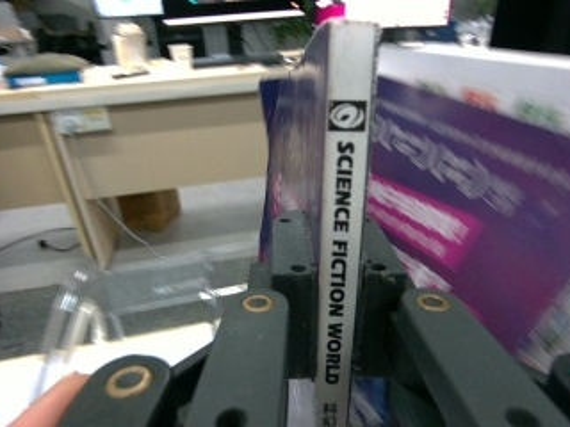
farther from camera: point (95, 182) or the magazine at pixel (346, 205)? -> I think point (95, 182).
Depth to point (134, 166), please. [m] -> I'd say 1.460 m.
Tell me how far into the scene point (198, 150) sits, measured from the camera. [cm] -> Maybe 147.3 cm.
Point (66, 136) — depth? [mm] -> Depth: 1357 mm.
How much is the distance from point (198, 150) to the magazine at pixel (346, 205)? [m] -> They're about 1.460 m apart.
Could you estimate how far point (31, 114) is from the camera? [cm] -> Estimated at 129.9 cm.
